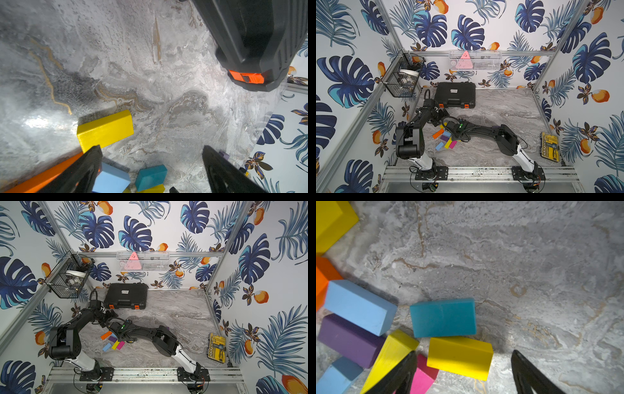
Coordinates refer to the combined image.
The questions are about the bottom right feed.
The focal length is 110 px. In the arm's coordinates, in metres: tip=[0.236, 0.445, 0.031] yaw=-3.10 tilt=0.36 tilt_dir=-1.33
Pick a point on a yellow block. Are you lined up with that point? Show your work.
Yellow block: pixel (460, 356)
Where the gripper would land: (466, 353)
Error right in the image: about -0.005 m
Error up in the image: about -0.003 m
Image right, in the arm's axes = (cos(yaw), sin(yaw)) = (cos(-3.10), sin(-3.10)) = (-0.999, -0.042)
Image up, in the arm's axes = (-sin(yaw), cos(yaw)) = (0.042, -0.999)
Move = error right * image right + error up * image up = -0.005 * (-0.999, -0.042) + (-0.003) * (0.042, -0.999) = (0.005, 0.003) m
New position = tip + move = (0.236, 0.445) + (0.005, 0.003) = (0.241, 0.448) m
Distance to move = sqrt(0.005^2 + 0.003^2) = 0.006 m
Lined up (within 0.02 m)? 0.006 < 0.02, so yes
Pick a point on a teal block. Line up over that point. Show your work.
Teal block: pixel (443, 318)
Where the gripper would land: (466, 353)
Error right in the image: about -0.021 m
Error up in the image: about 0.031 m
Image right, in the arm's axes = (cos(yaw), sin(yaw)) = (cos(-3.10), sin(-3.10)) = (-0.999, -0.042)
Image up, in the arm's axes = (-sin(yaw), cos(yaw)) = (0.042, -0.999)
Move = error right * image right + error up * image up = -0.021 * (-0.999, -0.042) + 0.031 * (0.042, -0.999) = (0.022, -0.030) m
New position = tip + move = (0.236, 0.445) + (0.022, -0.030) = (0.258, 0.415) m
Distance to move = sqrt(0.022^2 + (-0.030)^2) = 0.037 m
Lined up to begin with (within 0.02 m)? 0.037 >= 0.02, so no
